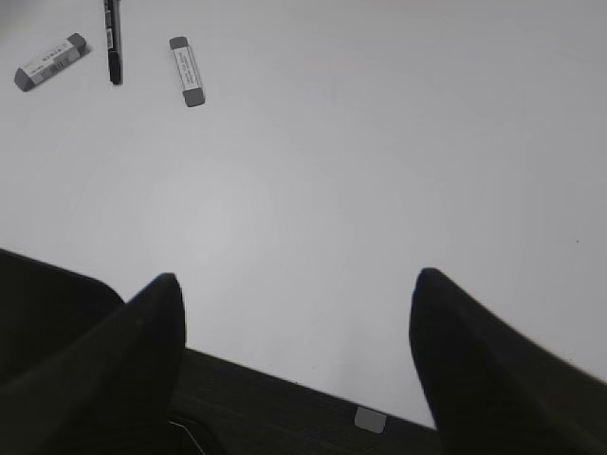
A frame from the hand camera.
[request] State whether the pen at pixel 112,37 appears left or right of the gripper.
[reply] left
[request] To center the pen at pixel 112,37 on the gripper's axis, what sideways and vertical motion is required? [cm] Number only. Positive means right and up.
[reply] -15.3, 4.2
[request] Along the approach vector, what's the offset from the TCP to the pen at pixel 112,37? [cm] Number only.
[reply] 32.7
